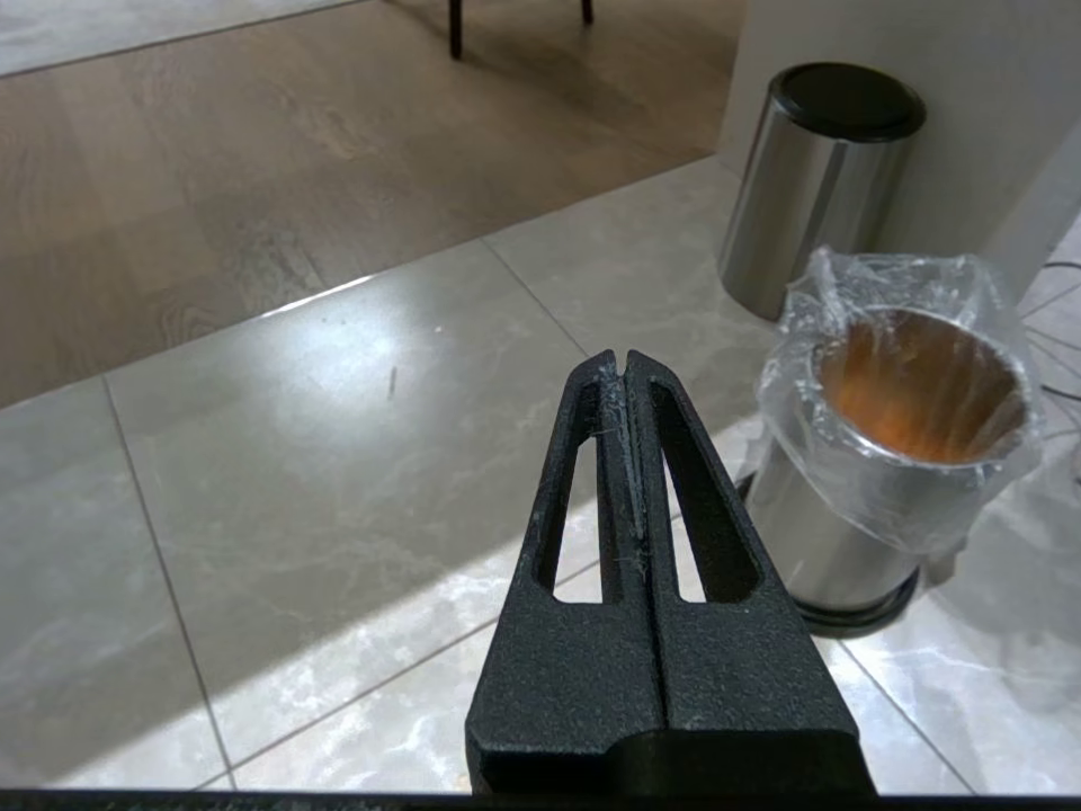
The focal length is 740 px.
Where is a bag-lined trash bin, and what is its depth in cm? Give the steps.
Pixel: (900, 384)
Edge pixels: (886, 621), (905, 256)
Apparent size = sqrt((905 - 886)**2 + (621 - 256)**2) = 365 px
True size ~ 40.5 cm
Depth = focal length * true size / apparent size = 740 * 40.5 / 365 = 82.1 cm
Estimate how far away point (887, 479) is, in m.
0.602
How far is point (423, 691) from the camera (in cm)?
76.9
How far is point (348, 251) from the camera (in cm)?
125.9
